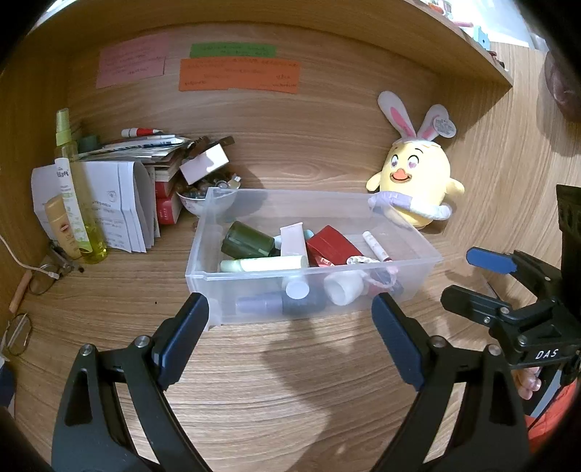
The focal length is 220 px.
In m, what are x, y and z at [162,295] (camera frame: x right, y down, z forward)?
(-0.145, 0.069, 0.218)

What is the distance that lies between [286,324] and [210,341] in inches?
3.07

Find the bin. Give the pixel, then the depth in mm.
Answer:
(417, 271), 212 mm

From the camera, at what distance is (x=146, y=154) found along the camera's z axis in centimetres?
22.1

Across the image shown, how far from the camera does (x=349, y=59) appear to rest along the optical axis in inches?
12.26

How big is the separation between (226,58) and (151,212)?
279mm

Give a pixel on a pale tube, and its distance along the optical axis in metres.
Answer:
(264, 263), 0.219 metres

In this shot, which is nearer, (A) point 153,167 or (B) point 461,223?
(A) point 153,167

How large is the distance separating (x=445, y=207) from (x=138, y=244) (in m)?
0.492

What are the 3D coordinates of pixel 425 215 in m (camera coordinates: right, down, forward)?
(0.224, -0.033, 0.322)

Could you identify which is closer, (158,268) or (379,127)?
(158,268)

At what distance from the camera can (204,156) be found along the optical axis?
303mm

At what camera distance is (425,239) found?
236 millimetres

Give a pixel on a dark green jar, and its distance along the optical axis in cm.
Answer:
[248,240], 24.4 cm

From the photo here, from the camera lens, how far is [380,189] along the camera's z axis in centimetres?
42.4

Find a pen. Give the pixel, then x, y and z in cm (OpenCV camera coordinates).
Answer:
(376, 247), at (12.8, 1.9, 31.8)

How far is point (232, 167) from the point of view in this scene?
1.287 ft

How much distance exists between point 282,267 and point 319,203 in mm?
145

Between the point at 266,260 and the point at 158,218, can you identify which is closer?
the point at 266,260

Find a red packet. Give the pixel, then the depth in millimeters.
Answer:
(332,247), 283 millimeters

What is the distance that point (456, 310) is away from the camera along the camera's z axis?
114mm

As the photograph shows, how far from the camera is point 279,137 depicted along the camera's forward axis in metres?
0.381

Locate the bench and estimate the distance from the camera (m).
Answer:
(290, 381), 0.162 m
